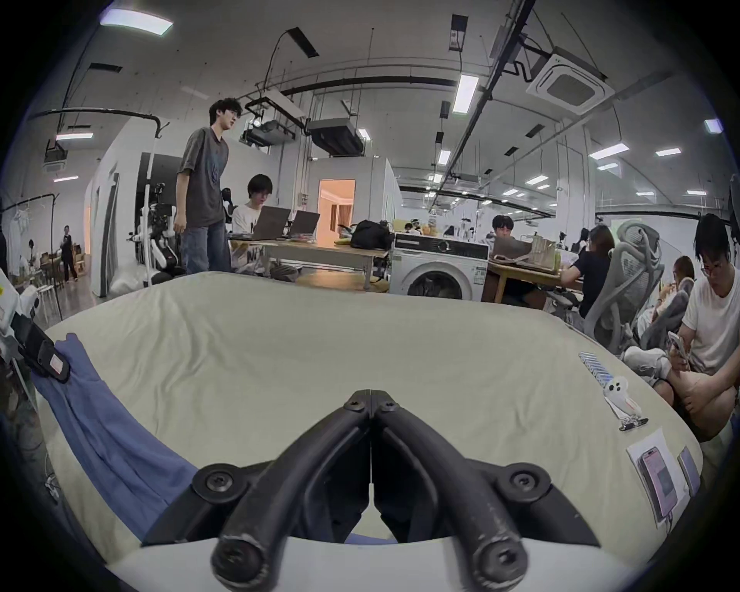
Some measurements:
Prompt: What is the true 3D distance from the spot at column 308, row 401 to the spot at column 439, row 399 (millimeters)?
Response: 216

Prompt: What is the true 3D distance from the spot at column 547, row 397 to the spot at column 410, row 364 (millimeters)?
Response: 305

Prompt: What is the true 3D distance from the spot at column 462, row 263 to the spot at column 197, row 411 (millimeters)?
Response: 1332

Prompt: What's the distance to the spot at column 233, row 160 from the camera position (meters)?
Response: 3.945

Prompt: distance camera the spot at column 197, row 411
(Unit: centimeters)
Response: 23.3

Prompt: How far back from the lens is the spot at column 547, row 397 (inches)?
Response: 12.2

